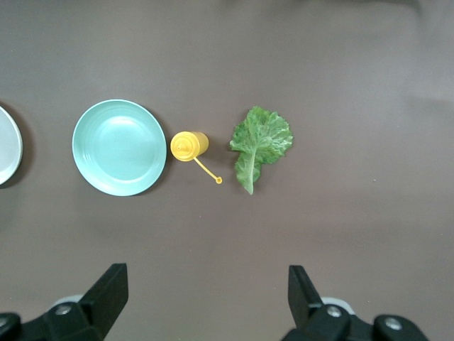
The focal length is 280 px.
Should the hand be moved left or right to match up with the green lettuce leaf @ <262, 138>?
right
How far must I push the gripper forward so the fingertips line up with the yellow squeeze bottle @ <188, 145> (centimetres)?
roughly 27.8 centimetres
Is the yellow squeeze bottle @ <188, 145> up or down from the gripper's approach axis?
up
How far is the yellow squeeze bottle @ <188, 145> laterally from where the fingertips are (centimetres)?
left by 5.0 centimetres
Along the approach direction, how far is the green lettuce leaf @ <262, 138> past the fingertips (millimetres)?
roughly 400 millimetres
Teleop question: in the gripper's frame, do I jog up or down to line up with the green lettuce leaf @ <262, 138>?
up
